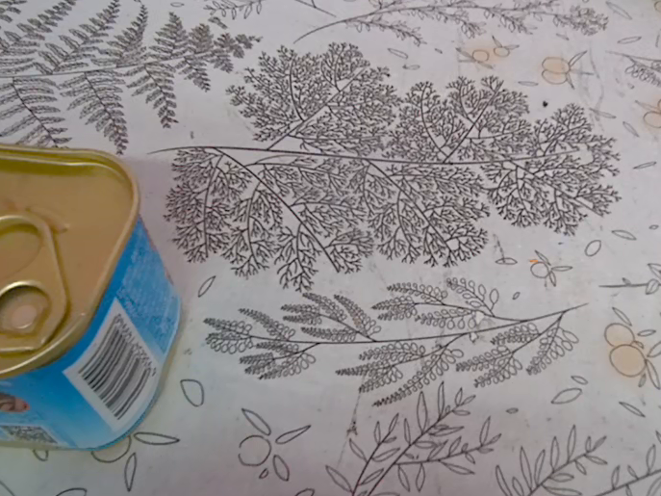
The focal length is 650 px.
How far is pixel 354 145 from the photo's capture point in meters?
0.231

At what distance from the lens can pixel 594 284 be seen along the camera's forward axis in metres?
0.191

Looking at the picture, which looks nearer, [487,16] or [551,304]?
[551,304]

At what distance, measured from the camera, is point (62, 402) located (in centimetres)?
15.5

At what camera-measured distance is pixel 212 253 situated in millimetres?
212

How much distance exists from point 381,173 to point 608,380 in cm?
9.9

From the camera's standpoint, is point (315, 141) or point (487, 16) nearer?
point (315, 141)

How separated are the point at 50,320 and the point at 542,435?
120 mm

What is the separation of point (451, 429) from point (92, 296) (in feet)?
0.304

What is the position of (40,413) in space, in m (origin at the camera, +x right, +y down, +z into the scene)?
(-0.063, 0.035, 0.159)

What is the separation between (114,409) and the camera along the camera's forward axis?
6.62 inches

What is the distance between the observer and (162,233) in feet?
0.715

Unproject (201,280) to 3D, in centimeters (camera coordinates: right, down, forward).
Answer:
(-3.7, 0.9, 20.6)

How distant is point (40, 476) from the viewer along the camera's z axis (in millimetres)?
178

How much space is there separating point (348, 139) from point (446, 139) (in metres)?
0.035

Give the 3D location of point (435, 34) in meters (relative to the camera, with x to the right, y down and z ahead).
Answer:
(0.045, -0.082, 0.262)

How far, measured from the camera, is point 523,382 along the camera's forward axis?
176 mm

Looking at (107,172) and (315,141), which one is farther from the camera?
(315,141)

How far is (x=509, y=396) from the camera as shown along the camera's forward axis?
6.86 inches

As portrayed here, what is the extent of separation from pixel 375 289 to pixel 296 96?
8.6cm

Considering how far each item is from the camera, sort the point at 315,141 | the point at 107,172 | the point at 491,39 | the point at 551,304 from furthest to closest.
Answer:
1. the point at 491,39
2. the point at 315,141
3. the point at 551,304
4. the point at 107,172

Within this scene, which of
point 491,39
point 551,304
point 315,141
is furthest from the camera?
point 491,39

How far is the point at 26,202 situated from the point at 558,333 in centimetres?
14.1
